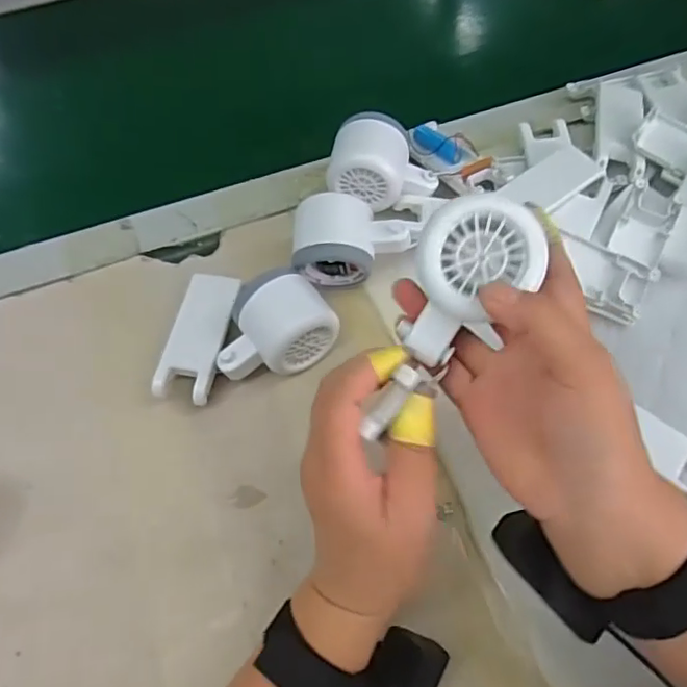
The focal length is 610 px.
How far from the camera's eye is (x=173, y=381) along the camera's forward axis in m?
0.440

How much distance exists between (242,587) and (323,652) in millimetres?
102

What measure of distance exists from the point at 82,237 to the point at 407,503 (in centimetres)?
35.5

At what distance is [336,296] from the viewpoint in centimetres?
46.6

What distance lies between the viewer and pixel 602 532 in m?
0.260

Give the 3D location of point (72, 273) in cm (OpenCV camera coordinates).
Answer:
(-21.4, -5.5, 48.3)

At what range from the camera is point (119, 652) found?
36.5 centimetres

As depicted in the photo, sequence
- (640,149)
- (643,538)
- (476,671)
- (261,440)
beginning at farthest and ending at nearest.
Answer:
1. (640,149)
2. (261,440)
3. (476,671)
4. (643,538)

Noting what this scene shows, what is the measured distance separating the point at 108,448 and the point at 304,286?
6.91 inches

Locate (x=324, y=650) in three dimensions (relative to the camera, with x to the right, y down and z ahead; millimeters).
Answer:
(-9, 146, 292)

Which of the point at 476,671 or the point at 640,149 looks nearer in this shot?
the point at 476,671

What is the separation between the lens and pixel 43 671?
0.364 m

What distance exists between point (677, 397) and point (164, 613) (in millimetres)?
363

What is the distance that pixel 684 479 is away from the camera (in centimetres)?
39.3

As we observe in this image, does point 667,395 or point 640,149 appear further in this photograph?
point 640,149

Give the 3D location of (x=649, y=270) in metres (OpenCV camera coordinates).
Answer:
(0.218, -0.052, 0.437)

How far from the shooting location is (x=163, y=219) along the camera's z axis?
0.501 metres

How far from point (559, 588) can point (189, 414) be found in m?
0.260

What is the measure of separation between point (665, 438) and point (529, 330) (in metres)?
0.212

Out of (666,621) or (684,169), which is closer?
(666,621)

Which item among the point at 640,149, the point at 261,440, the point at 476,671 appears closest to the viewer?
the point at 476,671

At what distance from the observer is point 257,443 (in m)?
0.418

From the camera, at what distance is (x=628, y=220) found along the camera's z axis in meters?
0.451
